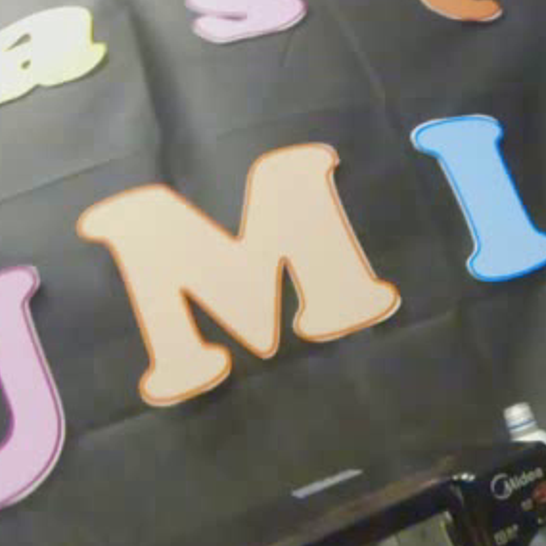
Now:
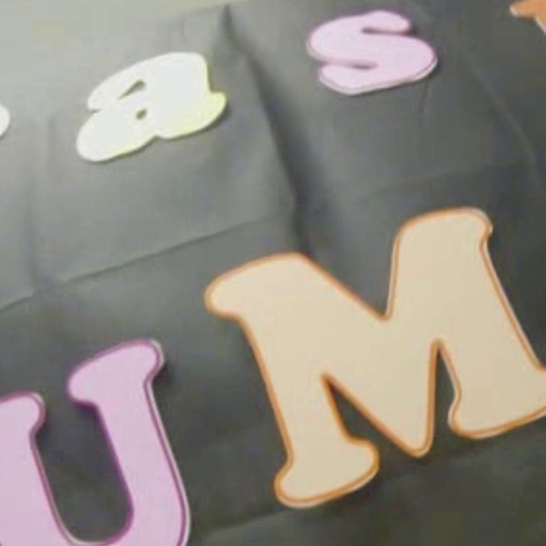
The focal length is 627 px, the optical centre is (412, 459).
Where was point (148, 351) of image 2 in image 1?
[25, 275]
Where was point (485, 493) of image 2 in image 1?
[327, 390]
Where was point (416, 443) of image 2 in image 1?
[264, 347]
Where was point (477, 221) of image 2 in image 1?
[326, 154]
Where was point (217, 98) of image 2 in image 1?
[97, 48]
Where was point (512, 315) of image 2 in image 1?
[353, 235]
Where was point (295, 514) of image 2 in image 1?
[157, 413]
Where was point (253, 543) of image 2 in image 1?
[121, 442]
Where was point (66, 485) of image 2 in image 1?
out of view
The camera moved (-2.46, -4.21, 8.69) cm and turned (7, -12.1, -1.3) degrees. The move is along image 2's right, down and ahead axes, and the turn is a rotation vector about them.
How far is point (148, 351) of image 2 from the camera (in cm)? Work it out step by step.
In image 1: (25, 275)
Lens distortion: too large to triangulate
Depth by eye ~ 63.9 cm
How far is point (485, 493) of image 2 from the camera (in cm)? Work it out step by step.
In image 1: (327, 390)
Lens distortion: too large to triangulate
Depth by eye ~ 68.1 cm
